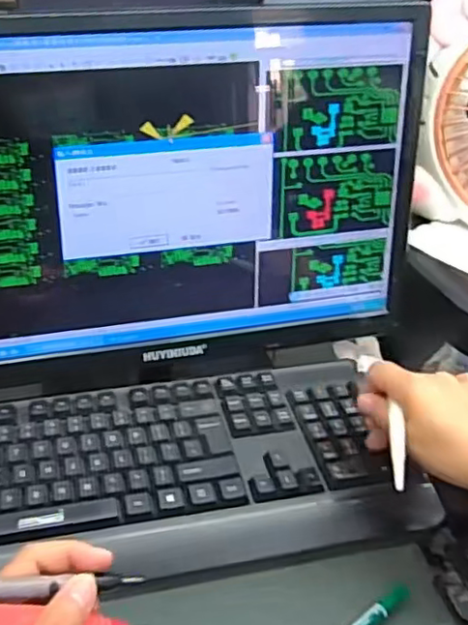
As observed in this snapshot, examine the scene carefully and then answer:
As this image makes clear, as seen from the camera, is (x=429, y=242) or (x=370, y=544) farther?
(x=429, y=242)

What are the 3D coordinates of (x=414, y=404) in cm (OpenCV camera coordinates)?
(12.2, 6.0, 45.2)

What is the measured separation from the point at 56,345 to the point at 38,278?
69 mm

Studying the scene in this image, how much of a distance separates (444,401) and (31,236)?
32.4 centimetres

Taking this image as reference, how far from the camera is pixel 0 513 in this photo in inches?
17.54

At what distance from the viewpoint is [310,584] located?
46.0 centimetres

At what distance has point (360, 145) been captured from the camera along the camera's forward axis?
0.51 m

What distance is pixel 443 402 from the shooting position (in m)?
0.45

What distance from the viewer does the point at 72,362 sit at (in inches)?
24.13

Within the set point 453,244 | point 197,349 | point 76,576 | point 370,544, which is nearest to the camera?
point 76,576

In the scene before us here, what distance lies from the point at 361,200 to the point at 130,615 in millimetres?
365

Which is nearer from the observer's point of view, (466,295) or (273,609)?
(273,609)

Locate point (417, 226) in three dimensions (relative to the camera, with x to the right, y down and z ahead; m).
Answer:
(0.190, -0.094, 0.655)

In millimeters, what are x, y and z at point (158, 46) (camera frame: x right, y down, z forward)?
(-57, -200, 425)

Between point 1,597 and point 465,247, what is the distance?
1.694 feet

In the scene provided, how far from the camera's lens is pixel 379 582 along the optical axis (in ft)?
1.54

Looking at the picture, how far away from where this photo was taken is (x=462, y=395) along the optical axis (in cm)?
45.3

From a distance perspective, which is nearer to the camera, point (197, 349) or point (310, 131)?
point (310, 131)

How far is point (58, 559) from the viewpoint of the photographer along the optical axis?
342 mm

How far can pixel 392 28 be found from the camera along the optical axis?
0.48 meters

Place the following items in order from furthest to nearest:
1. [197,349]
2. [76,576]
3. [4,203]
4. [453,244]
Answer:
[453,244]
[197,349]
[4,203]
[76,576]

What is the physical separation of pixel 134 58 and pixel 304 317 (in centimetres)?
28.3

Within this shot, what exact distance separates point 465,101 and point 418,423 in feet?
1.11
